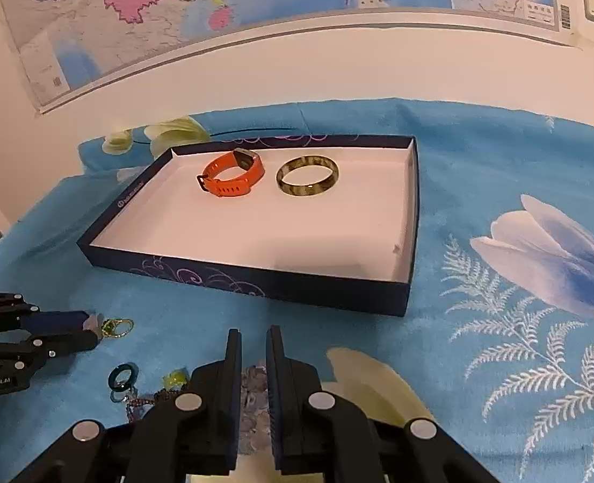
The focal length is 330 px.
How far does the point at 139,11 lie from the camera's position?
1.141 feet

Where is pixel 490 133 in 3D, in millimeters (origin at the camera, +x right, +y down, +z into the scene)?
(226, -124, 319)

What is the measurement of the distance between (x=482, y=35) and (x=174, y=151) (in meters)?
0.404

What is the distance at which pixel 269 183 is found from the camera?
33.1 cm

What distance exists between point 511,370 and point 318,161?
0.869ft

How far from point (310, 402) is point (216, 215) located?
258 mm

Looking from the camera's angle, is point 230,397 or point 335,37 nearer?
point 230,397

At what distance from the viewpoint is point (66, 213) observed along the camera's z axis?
39.3 centimetres

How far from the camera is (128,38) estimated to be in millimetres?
382

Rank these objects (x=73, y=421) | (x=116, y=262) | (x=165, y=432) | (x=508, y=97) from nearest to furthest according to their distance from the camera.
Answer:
(x=165, y=432) → (x=73, y=421) → (x=116, y=262) → (x=508, y=97)

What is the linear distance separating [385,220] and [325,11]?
0.824 ft

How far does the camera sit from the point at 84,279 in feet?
0.901

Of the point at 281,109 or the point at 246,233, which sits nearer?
the point at 246,233

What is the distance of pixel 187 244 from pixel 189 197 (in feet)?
0.260

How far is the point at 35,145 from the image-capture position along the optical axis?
60.8cm

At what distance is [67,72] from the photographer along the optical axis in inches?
17.48

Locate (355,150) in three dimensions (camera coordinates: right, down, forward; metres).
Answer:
(0.061, -0.092, 0.326)

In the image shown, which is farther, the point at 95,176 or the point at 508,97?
the point at 95,176

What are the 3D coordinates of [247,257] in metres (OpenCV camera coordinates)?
(-0.039, 0.012, 0.257)

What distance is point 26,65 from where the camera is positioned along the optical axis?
1.465ft

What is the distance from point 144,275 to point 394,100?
1.078 feet

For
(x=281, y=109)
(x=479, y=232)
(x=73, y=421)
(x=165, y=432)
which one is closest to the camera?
(x=165, y=432)

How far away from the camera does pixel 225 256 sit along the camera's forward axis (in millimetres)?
263
